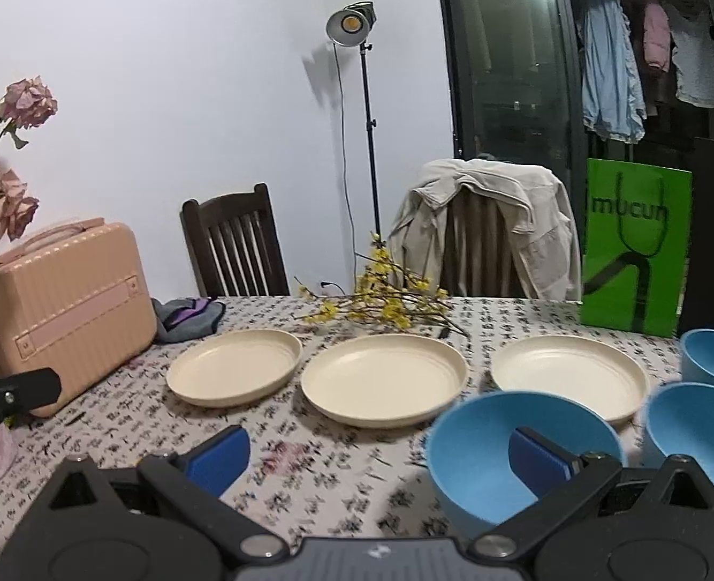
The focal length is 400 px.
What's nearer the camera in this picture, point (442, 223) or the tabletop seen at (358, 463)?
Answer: The tabletop seen at (358, 463).
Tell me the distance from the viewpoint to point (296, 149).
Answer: 64 inches.
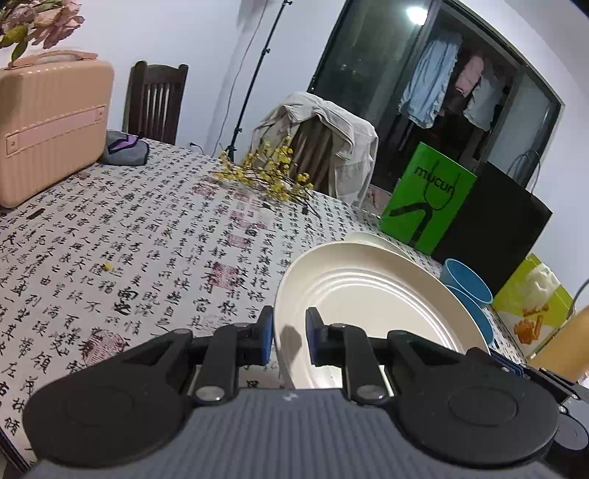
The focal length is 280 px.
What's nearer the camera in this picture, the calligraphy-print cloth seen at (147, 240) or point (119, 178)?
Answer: The calligraphy-print cloth seen at (147, 240).
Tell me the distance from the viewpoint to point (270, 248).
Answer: 20 inches.
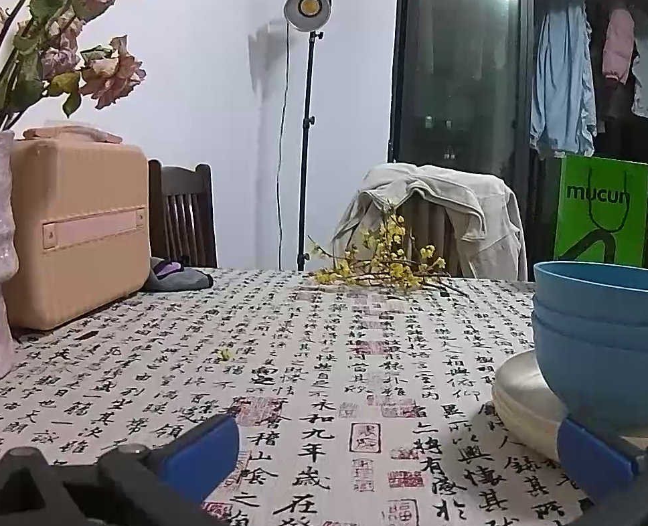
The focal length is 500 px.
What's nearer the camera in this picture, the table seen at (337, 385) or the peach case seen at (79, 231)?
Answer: The table.
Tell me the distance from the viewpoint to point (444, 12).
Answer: 91 inches.
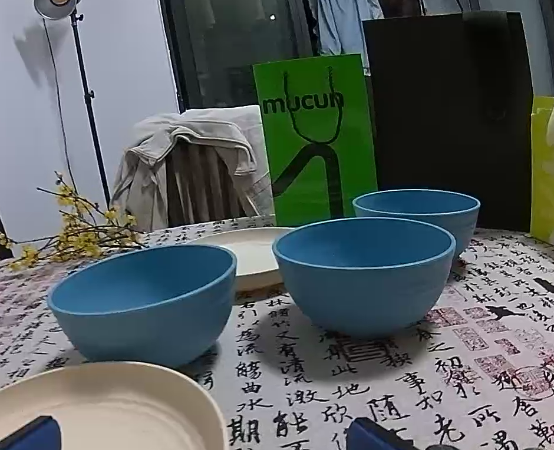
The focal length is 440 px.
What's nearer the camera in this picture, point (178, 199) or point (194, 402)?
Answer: Point (194, 402).
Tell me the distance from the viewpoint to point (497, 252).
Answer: 21 inches.
